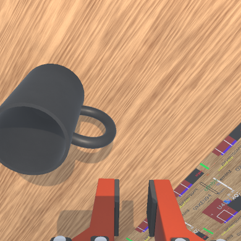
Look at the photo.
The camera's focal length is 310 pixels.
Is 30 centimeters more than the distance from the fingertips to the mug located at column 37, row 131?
Yes
